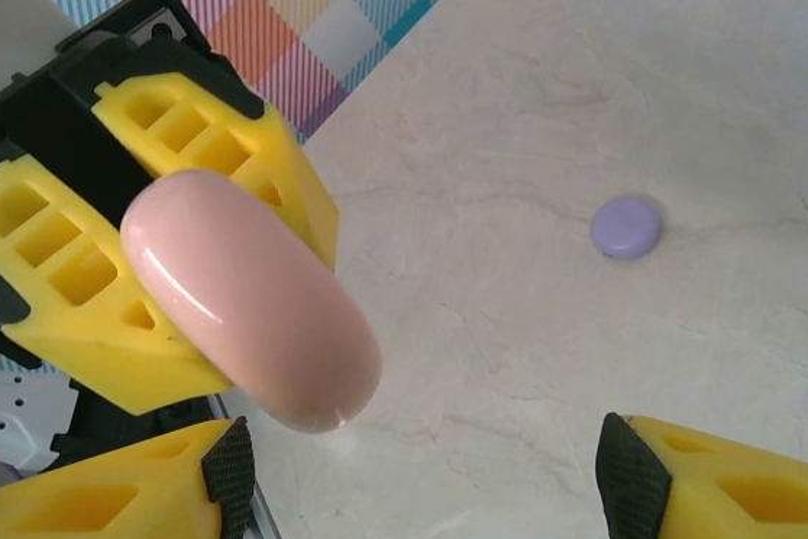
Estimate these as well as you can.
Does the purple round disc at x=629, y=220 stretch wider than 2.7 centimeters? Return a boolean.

true

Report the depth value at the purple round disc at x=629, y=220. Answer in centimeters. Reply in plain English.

The estimated depth of the purple round disc at x=629, y=220 from the camera is 41.7 centimeters.

